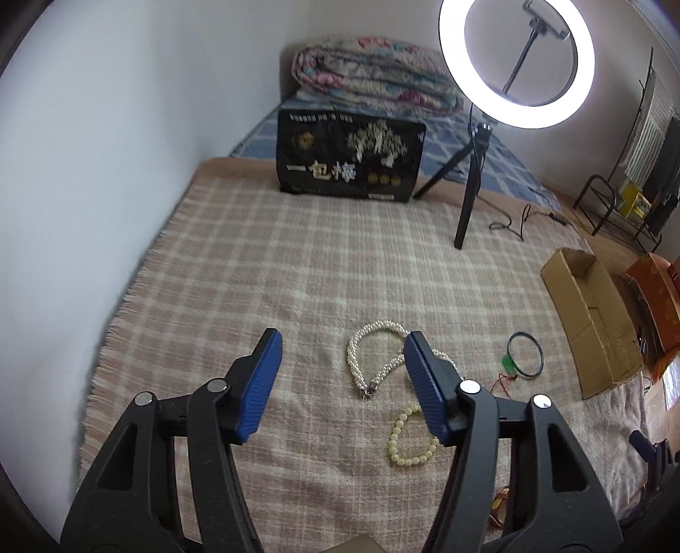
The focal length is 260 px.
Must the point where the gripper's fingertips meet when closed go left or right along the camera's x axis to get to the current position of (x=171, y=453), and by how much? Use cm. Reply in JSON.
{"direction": "left", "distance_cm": 5.1}

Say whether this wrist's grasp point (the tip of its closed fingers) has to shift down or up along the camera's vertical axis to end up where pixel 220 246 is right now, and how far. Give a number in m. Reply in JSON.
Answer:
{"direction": "up", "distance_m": 0.065}

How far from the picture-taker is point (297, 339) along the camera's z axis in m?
0.265

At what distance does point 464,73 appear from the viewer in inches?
9.45

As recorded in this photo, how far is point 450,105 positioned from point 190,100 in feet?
3.288

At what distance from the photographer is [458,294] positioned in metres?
0.329

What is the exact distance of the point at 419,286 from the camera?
33.2 cm

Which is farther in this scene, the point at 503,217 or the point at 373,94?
the point at 373,94

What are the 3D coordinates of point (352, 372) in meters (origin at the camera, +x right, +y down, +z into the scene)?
(0.012, 0.104, 0.250)

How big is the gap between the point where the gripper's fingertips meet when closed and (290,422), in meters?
0.141

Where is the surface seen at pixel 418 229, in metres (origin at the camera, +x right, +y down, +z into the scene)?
(0.125, -0.064, 0.409)

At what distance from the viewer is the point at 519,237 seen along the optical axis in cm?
43.7

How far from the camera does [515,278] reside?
14.25 inches

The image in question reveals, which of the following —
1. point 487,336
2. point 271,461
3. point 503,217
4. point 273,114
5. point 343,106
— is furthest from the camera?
point 343,106

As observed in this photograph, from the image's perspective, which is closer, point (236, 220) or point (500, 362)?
point (500, 362)

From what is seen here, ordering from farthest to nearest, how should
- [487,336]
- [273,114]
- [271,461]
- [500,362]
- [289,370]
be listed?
1. [273,114]
2. [487,336]
3. [500,362]
4. [289,370]
5. [271,461]

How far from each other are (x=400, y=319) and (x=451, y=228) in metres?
0.218

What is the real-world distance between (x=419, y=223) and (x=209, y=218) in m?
0.342

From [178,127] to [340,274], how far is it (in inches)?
14.65

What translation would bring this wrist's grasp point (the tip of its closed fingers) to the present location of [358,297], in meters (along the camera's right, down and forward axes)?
(0.022, 0.000, 0.179)

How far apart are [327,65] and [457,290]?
37.12 inches

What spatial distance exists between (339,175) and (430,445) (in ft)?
1.293

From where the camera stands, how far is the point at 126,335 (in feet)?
0.741

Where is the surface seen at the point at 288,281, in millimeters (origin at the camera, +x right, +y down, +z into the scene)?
(-63, 16, 312)

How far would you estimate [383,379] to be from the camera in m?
0.249

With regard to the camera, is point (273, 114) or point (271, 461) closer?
point (271, 461)

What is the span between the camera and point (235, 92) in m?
0.510
